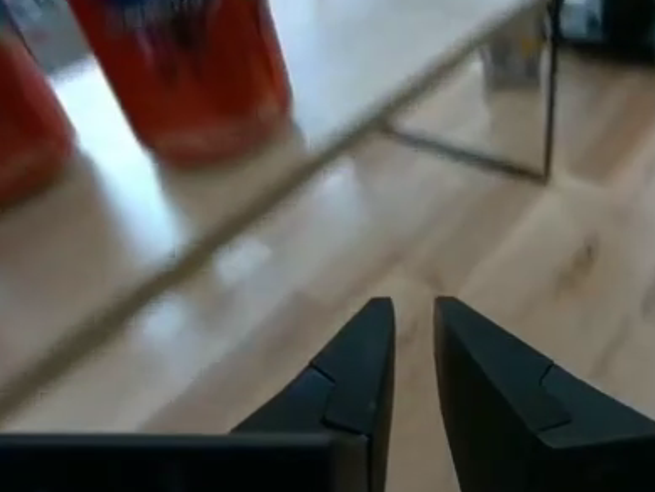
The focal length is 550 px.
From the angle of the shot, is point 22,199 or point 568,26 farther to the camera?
point 568,26

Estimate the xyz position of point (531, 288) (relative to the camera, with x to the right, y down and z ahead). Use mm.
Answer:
(123, 26, 321)

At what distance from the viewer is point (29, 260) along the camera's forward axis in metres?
0.188

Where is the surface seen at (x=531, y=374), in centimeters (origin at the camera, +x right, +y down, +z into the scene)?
(2.7, 1.7, 7.0)

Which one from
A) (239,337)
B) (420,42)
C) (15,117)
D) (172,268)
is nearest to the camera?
(172,268)

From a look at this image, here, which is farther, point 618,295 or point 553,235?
point 553,235

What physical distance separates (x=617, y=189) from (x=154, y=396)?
0.331 m

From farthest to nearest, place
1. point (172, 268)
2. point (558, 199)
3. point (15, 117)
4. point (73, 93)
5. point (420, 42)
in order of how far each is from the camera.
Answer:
point (558, 199), point (73, 93), point (420, 42), point (15, 117), point (172, 268)

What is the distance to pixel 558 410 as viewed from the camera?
0.061m

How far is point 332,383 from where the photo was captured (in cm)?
7.0

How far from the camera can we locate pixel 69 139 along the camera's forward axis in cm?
23.1

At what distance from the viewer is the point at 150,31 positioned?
179 millimetres

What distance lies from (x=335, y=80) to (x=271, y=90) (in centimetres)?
4.8

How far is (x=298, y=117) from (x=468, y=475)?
173 millimetres

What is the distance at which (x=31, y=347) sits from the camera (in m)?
0.159

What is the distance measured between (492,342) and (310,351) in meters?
0.247

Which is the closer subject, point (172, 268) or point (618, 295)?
point (172, 268)

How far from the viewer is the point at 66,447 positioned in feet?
0.120

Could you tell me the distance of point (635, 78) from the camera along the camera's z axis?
47.0cm

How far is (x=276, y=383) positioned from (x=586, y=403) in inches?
10.27

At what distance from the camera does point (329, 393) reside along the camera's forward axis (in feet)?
0.220

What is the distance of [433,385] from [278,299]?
118mm

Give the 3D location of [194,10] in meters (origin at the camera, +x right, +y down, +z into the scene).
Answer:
(-0.043, -0.077, 0.178)
